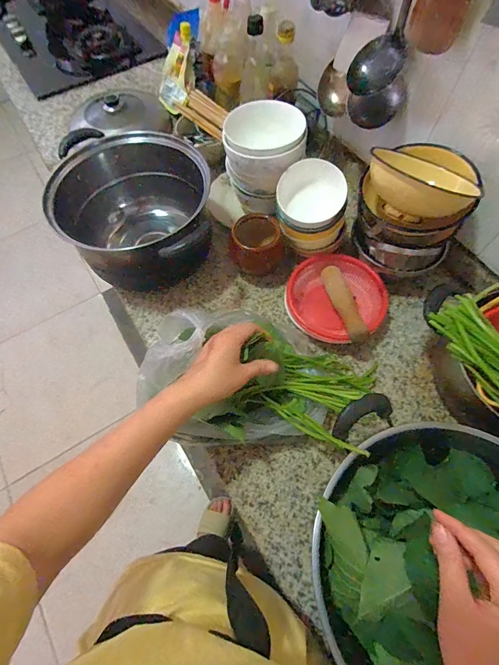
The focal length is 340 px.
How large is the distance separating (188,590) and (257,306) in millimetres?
444

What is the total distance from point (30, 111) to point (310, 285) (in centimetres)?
88.0

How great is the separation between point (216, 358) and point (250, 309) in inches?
10.84

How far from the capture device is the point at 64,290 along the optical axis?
173.7 centimetres

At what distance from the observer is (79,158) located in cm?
59.8

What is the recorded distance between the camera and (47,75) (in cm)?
113.7

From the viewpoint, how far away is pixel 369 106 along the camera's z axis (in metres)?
0.606

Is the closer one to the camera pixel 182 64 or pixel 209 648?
pixel 209 648

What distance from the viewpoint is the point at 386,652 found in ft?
1.237

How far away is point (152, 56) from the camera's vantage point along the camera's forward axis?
107.7 cm

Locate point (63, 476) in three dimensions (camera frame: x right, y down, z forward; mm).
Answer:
(-172, 133, 313)

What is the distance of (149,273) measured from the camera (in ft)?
2.132

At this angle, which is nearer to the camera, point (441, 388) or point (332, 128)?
point (441, 388)

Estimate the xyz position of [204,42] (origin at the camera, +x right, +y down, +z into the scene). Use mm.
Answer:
(-111, -709, 825)

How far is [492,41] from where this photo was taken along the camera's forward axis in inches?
18.37

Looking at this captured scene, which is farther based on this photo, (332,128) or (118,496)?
(332,128)

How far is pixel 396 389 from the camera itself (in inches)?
23.00

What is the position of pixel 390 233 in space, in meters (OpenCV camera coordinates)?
(0.235, -0.166, 0.565)

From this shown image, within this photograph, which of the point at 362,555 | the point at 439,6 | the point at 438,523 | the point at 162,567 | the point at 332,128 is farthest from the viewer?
the point at 332,128

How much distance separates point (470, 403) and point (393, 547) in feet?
0.927

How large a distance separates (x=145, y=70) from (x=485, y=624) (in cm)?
136.3

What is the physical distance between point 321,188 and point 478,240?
0.312 meters

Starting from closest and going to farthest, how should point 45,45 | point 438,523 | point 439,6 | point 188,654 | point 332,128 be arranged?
point 188,654, point 438,523, point 439,6, point 332,128, point 45,45
